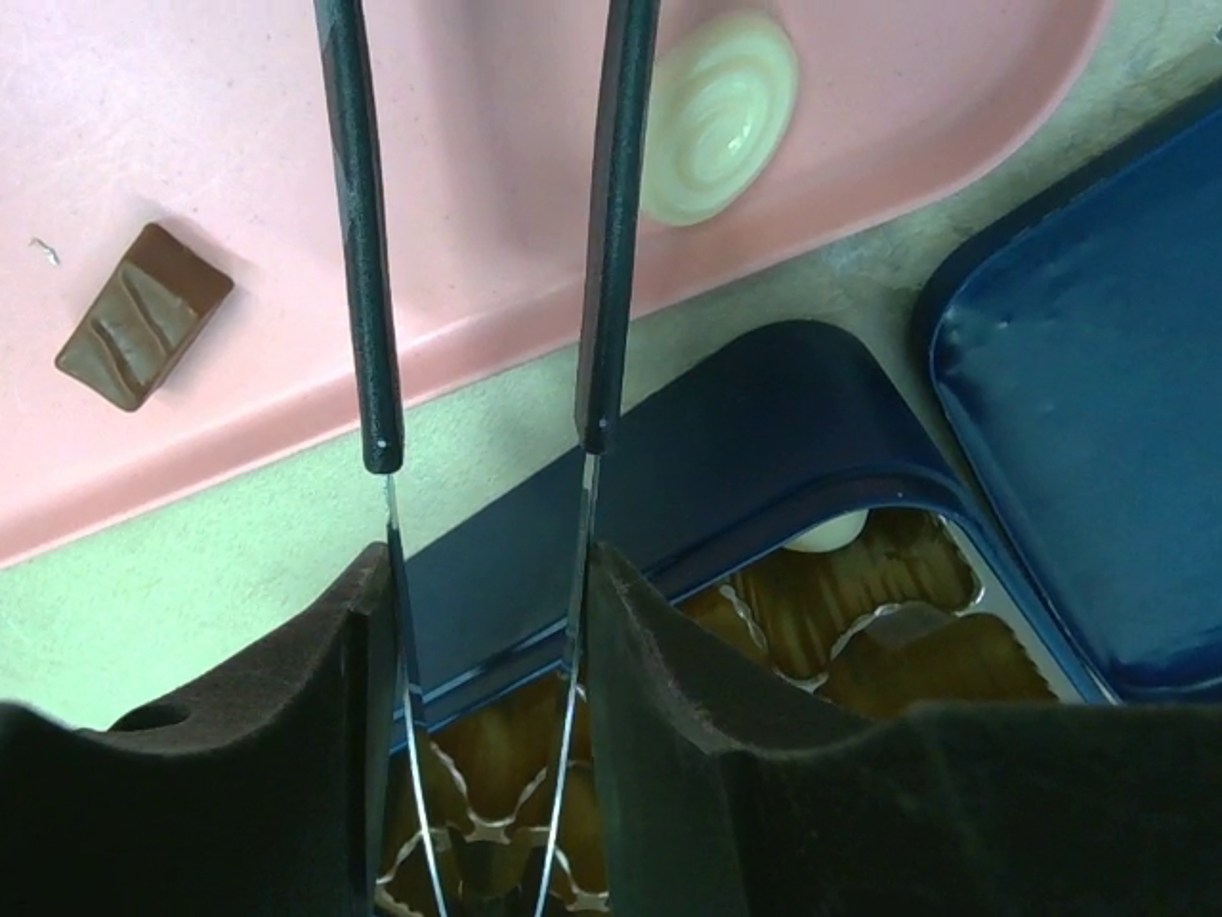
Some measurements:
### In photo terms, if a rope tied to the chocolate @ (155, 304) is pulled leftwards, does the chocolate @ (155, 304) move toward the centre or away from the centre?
away from the centre

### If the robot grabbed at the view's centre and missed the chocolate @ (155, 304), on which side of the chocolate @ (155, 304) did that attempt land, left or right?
right

